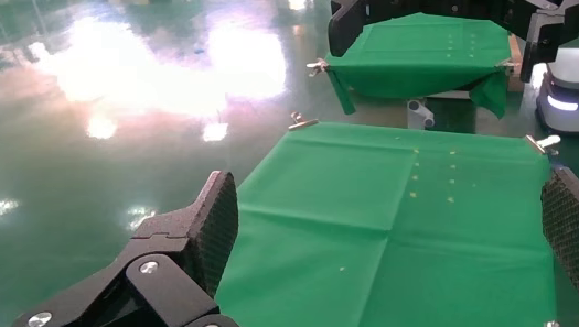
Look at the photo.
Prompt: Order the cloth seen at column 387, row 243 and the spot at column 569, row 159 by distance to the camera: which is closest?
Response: The cloth seen at column 387, row 243

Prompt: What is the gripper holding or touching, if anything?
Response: Nothing

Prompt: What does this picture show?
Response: A black gripper is over a table covered with a clipped-on green cloth, with another green-covered table behind it and a shiny floor reflecting bright lights.

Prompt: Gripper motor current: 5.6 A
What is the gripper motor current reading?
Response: 5.6 A

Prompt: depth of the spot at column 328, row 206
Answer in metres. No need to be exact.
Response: 0.9 metres

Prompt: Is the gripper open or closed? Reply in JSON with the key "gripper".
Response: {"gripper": "open"}

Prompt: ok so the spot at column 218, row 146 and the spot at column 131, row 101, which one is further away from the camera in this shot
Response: The spot at column 131, row 101

